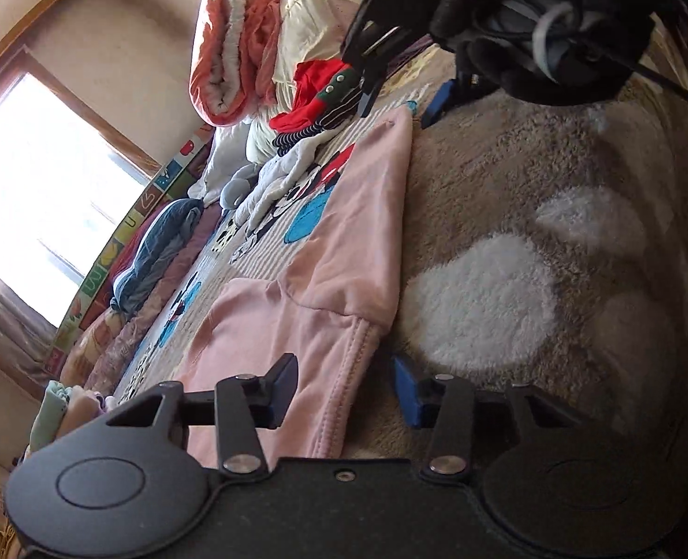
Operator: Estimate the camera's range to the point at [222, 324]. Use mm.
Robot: Close to 364 mm.
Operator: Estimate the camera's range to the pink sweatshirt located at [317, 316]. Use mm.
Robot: Close to 203 mm.
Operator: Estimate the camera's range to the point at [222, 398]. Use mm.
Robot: Close to 84 mm.
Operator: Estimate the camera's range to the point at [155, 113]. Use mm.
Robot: Close to 1590 mm.
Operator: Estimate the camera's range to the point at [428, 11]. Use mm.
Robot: Close to 169 mm.
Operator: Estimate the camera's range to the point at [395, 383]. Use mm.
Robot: Close to 134 mm.
